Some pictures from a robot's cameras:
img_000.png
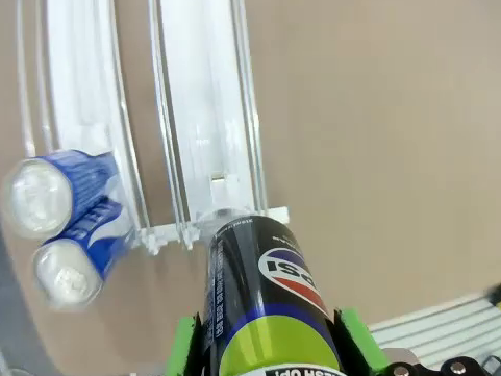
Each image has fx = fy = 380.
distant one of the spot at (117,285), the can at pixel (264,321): the spot at (117,285)
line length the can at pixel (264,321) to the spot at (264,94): 28.2 cm
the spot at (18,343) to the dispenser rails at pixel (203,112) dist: 151.0 cm
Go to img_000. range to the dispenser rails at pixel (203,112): 35.4 cm
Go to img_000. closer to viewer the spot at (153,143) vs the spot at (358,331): the spot at (358,331)
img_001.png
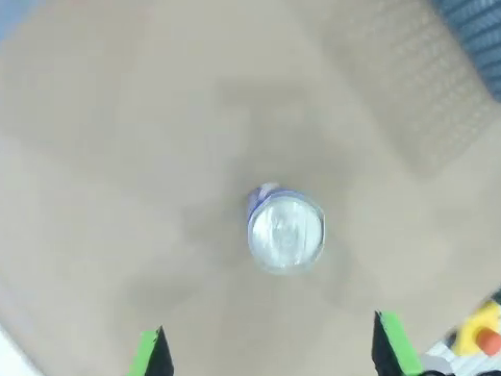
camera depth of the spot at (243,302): 37.7 cm
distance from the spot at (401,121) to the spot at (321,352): 26.6 cm
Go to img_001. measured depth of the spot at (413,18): 35.5 cm
